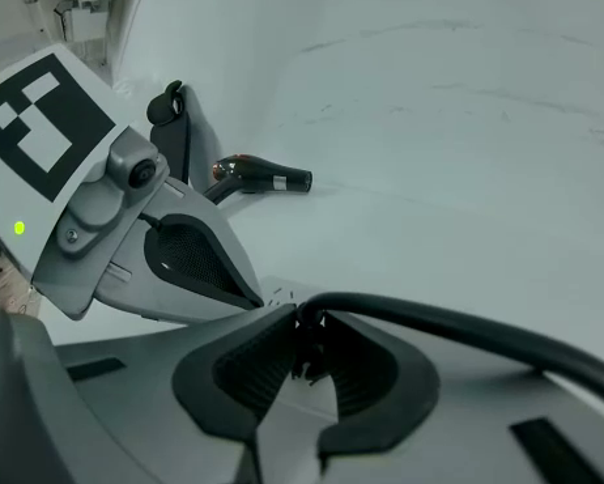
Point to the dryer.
(263, 177)
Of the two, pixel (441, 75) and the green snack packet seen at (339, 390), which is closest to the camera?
Green snack packet not found
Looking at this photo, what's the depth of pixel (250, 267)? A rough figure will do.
148 millimetres
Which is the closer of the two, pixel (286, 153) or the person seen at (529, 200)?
Person not visible
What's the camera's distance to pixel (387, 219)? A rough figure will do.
294 millimetres
